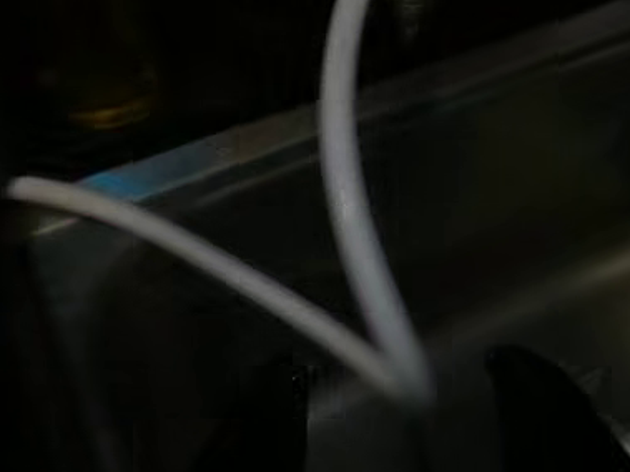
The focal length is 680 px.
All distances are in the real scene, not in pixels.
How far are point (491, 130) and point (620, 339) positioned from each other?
0.661ft

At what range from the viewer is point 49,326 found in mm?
283

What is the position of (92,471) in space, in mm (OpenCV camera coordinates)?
(-75, 79, 229)

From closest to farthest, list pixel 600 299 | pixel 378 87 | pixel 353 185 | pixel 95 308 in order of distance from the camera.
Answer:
1. pixel 353 185
2. pixel 95 308
3. pixel 378 87
4. pixel 600 299

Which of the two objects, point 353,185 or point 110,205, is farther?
point 110,205

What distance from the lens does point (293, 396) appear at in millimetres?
92

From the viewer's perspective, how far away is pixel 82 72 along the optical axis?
1.109 feet

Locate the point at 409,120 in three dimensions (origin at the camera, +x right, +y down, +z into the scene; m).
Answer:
(0.054, -0.065, 0.385)

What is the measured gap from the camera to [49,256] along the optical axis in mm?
316

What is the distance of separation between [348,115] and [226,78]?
0.172 metres

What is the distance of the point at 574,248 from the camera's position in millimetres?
524

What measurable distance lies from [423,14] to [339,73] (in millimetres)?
215

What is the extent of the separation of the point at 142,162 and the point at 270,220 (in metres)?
0.072

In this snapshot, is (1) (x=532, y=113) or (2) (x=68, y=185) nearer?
(2) (x=68, y=185)

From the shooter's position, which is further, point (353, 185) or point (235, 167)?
point (235, 167)

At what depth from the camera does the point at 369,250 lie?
0.215 meters

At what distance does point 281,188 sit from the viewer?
14.32 inches

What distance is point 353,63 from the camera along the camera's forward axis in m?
0.231

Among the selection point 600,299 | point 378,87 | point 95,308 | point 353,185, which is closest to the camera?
point 353,185

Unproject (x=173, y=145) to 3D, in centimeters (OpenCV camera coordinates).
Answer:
(-7.1, -4.6, 35.2)

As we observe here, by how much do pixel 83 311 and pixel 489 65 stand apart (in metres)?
0.267

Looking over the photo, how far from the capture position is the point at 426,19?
41.8 centimetres

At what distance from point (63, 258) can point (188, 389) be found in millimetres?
92
